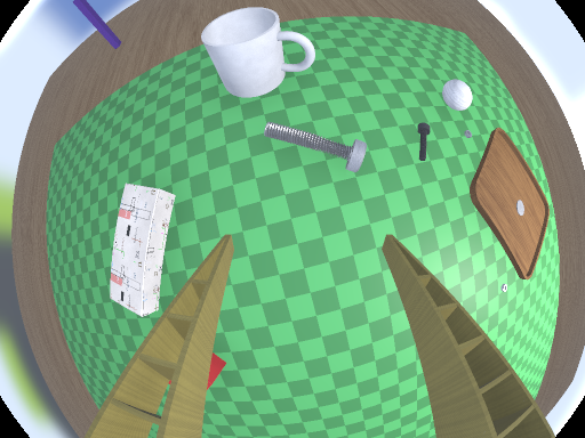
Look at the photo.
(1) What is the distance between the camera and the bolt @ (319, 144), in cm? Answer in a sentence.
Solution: From where the picture was taken, the bolt @ (319, 144) is about 18.4cm away.
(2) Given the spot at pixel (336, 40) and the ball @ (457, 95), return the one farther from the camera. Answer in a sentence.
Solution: Checking the spot at pixel (336, 40) against the ball @ (457, 95), the farther from the camera turns out to be the spot at pixel (336, 40).
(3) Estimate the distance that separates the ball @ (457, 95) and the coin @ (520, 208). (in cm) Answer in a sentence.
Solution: A string stretched from the ball @ (457, 95) to the coin @ (520, 208) would measure 18.5cm.
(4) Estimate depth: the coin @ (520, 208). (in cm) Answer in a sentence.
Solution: The coin @ (520, 208) is at a depth of 17.8cm.
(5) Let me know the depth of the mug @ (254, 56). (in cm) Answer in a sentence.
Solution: In camera coordinates, the mug @ (254, 56) has a depth of 15.5cm.
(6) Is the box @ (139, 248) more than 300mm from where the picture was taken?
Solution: Nope
